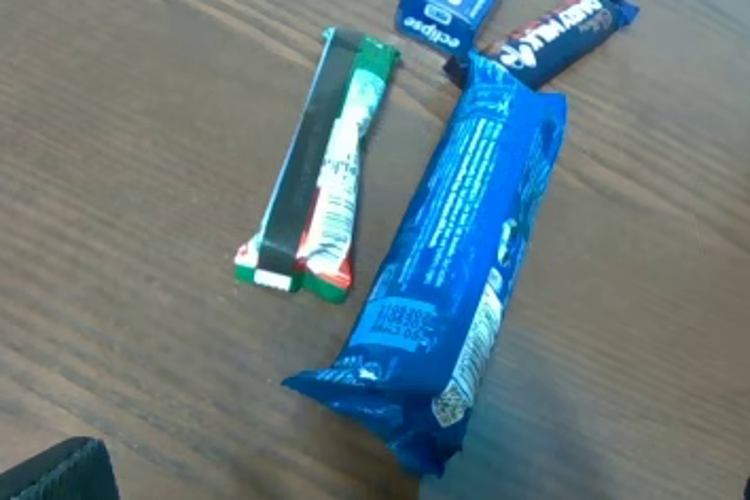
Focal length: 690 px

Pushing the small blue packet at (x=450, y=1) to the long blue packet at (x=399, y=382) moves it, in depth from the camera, closer
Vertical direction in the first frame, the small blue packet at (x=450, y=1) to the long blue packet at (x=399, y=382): down.
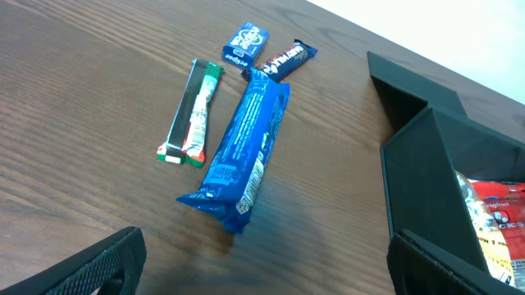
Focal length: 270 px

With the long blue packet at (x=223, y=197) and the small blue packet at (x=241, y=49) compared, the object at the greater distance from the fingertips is the small blue packet.
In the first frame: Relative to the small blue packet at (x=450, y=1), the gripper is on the left.
